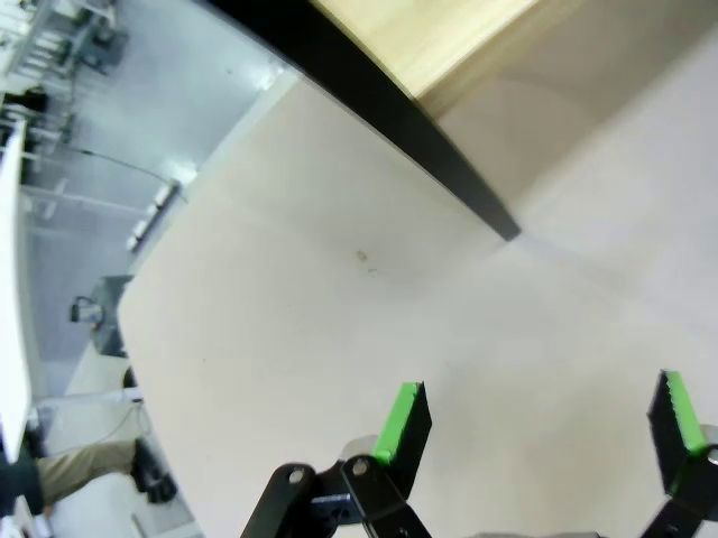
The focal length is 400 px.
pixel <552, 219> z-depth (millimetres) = 199
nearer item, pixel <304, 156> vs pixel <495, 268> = pixel <495, 268>
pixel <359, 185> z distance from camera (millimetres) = 235
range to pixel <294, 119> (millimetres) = 255
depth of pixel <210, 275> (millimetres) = 262
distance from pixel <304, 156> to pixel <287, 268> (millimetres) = 74
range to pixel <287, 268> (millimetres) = 243
